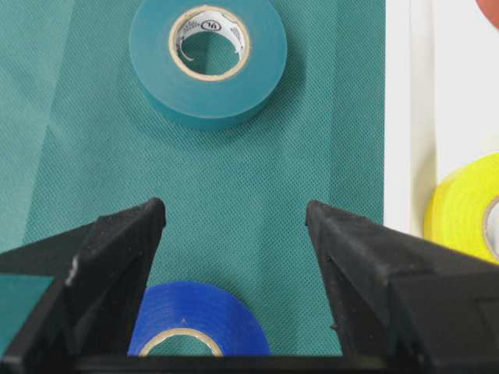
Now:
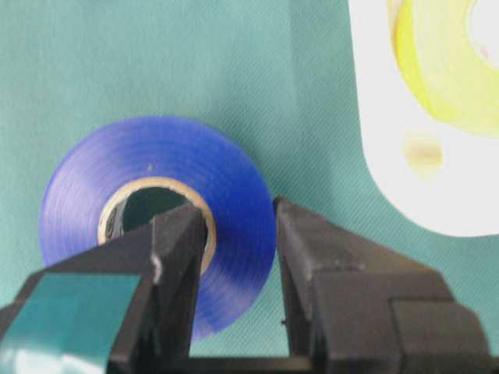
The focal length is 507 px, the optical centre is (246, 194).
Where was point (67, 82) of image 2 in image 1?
hidden
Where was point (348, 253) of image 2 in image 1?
on the gripper
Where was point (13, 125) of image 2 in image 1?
hidden
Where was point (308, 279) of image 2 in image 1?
on the gripper
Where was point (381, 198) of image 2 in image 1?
hidden
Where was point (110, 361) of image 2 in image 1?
on the gripper
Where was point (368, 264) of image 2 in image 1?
on the gripper
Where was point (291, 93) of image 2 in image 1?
hidden
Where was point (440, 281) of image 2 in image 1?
on the gripper
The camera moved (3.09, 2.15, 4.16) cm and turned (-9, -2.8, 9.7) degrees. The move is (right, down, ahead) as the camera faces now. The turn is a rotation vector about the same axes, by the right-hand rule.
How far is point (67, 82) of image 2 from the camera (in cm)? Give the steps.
In image 1: hidden, so can't triangulate
Depth ≈ 18.9 cm
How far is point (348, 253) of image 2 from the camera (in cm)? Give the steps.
In image 1: it moves with the camera, so can't triangulate
Depth ≈ 10.1 cm
